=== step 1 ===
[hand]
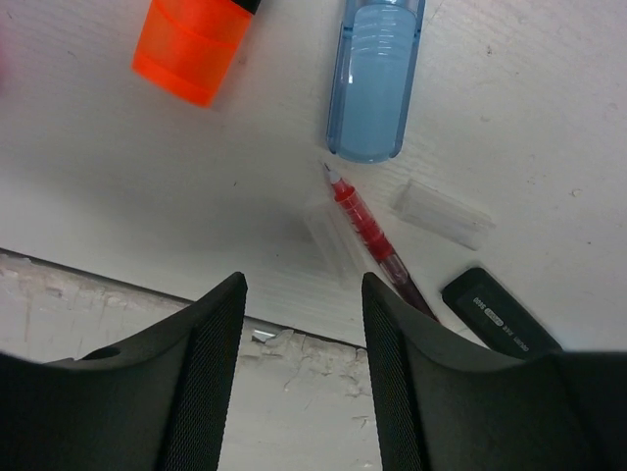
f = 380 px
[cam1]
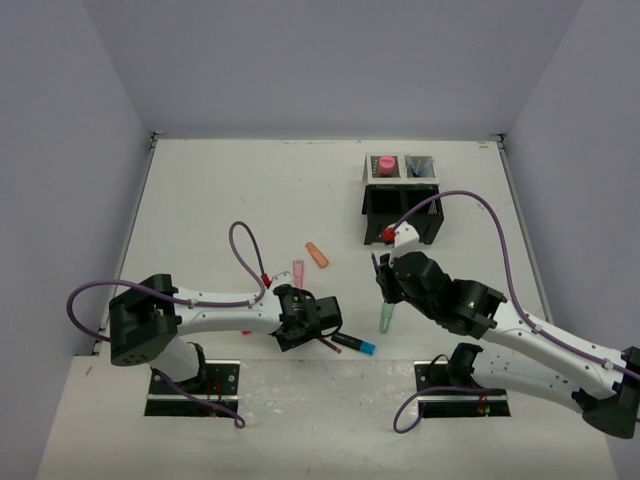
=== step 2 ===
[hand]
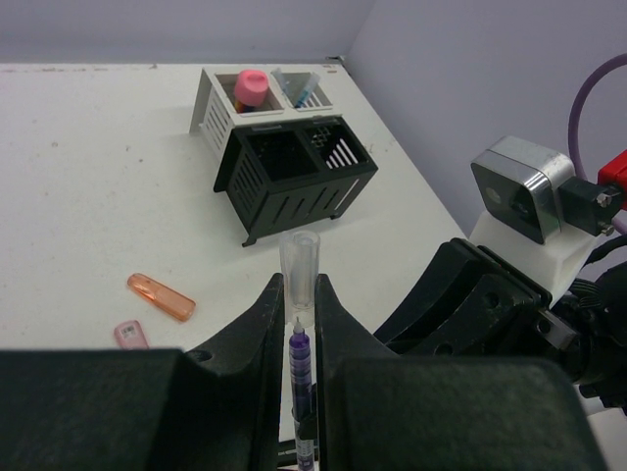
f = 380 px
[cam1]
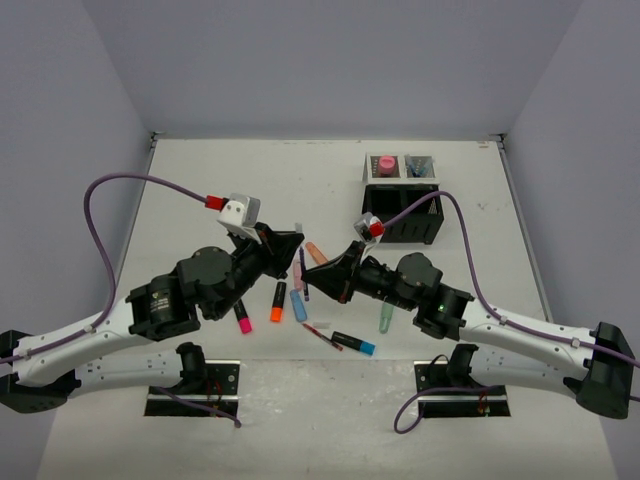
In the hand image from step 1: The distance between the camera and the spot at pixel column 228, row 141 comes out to 14 cm.
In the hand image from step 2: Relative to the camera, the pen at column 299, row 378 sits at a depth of 17 cm.
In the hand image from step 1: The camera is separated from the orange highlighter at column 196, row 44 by 11 cm.
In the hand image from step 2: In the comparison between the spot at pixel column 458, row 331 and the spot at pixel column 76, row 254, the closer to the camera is the spot at pixel column 458, row 331.
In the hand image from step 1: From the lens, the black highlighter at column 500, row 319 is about 18 cm away.
